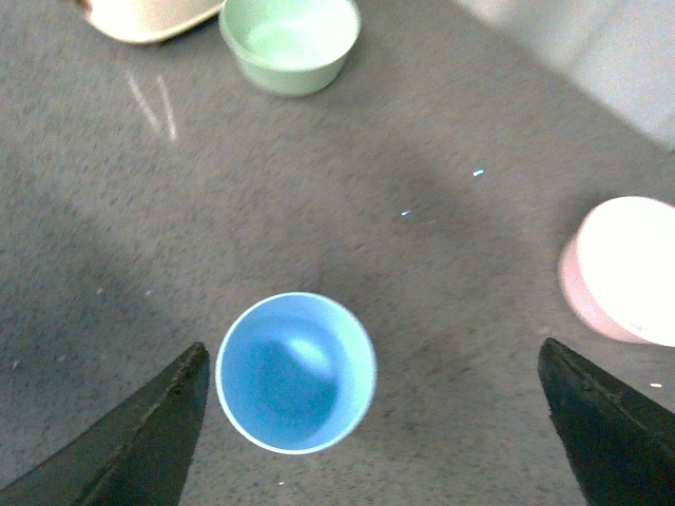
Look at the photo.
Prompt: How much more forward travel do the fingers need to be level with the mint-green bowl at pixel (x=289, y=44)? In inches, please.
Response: 15.5

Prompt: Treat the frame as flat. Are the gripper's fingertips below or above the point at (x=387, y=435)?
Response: above

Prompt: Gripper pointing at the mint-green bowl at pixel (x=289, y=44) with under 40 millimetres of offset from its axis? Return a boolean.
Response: false

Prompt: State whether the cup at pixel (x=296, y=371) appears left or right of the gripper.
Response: left

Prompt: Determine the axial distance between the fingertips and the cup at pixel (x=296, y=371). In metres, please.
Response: 0.136

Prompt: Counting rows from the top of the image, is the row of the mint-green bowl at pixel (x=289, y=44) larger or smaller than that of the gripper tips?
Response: smaller

